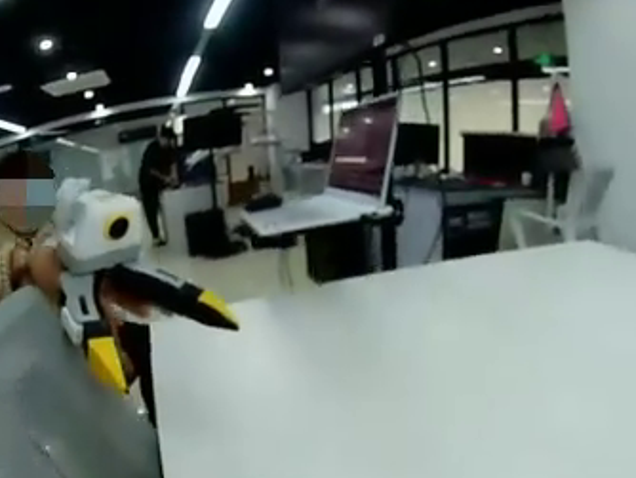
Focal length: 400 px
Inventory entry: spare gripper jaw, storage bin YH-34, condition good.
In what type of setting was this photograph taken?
An indoor office or workspace
Which one is less deep in the scene, point column 577, row 107 or the desk at column 591, row 387?
desk at column 591, row 387
closer to camera: point column 579, row 374 or point column 164, row 159?
point column 579, row 374
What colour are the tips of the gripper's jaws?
Yellow
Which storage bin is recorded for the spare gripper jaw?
The spare gripper jaw is recorded in storage bin YH-34.
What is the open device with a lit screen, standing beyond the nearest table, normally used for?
Computing tasks
